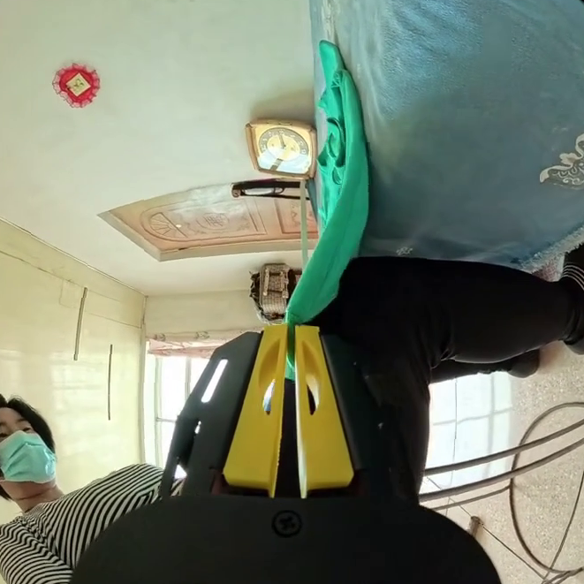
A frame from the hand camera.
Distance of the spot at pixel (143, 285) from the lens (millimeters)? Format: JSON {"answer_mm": 3884}
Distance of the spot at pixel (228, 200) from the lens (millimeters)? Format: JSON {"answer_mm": 2200}
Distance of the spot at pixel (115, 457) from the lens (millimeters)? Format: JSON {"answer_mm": 2838}
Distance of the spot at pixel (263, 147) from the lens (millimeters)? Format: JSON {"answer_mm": 1468}
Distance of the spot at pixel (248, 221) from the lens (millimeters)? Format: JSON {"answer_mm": 2569}
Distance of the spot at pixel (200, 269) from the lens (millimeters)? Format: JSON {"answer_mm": 3409}
